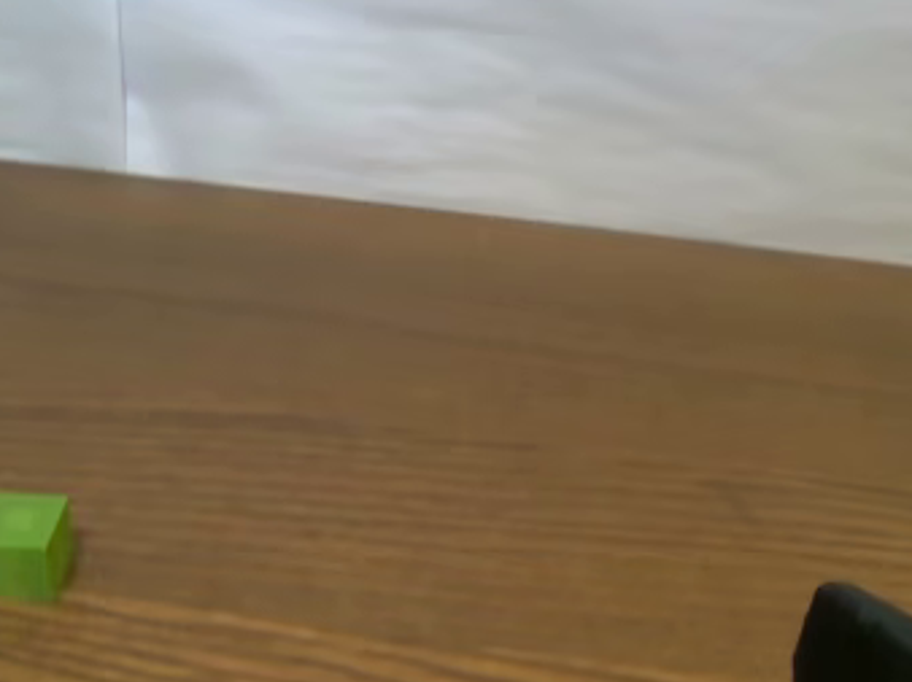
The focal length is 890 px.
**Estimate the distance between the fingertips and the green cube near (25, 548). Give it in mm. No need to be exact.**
238

